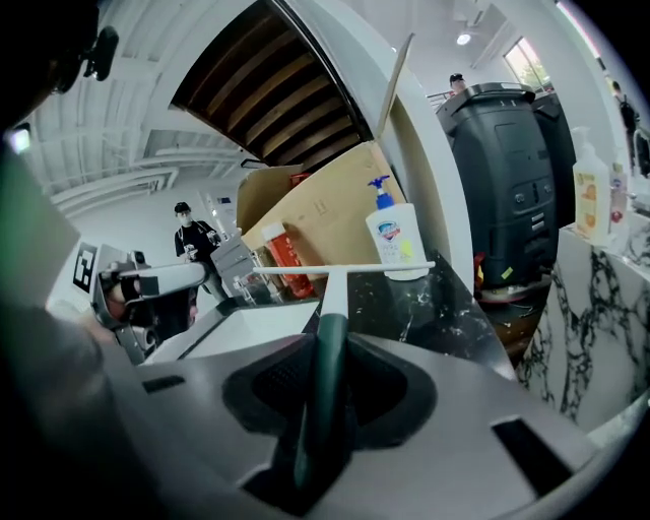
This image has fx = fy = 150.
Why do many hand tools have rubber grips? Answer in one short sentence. Rubber grips help stop the hand from slipping.
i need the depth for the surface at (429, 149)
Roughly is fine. Around 0.4 meters.
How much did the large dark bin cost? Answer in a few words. Can't tell from the photo
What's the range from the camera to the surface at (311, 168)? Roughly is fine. The surface at (311, 168) sits about 2.1 meters away.
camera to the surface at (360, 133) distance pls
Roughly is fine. 1.6 meters or so.
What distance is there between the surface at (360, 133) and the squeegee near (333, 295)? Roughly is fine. roughly 2.2 meters
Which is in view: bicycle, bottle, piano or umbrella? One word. Bottle
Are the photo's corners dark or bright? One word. Dark
